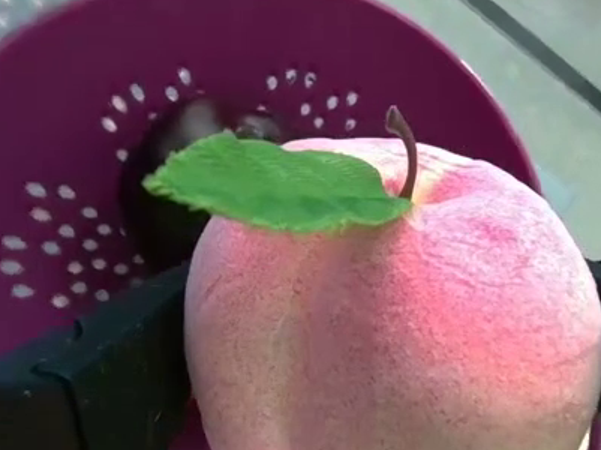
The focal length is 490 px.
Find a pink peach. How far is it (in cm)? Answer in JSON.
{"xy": [393, 327], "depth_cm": 7.3}
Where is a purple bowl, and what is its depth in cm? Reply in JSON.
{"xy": [35, 230], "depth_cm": 12.0}
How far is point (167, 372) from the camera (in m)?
0.084
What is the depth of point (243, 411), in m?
0.075
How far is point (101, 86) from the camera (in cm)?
12.5
